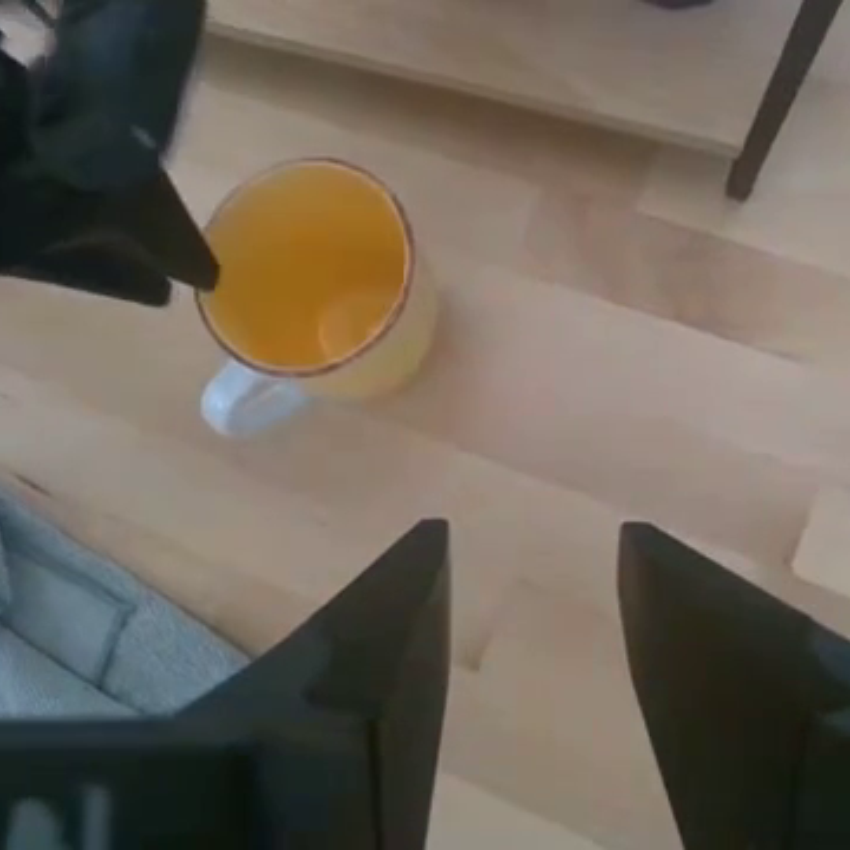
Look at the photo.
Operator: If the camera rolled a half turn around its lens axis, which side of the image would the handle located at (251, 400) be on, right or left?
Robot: right
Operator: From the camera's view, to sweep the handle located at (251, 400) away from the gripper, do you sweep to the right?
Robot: no
